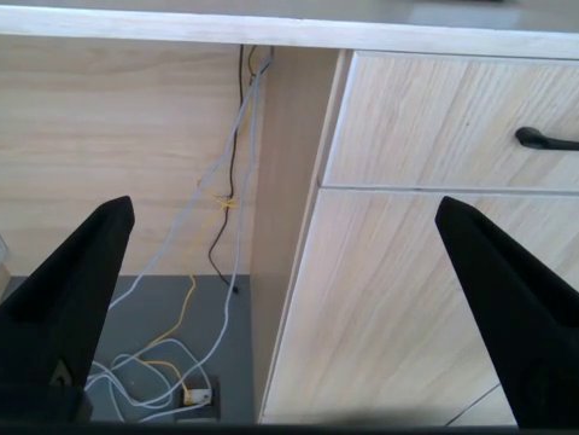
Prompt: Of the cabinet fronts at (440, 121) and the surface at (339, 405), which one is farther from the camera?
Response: surface at (339, 405)

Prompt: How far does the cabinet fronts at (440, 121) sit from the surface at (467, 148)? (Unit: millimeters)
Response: 39

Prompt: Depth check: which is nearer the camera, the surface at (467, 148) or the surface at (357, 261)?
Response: surface at (467, 148)

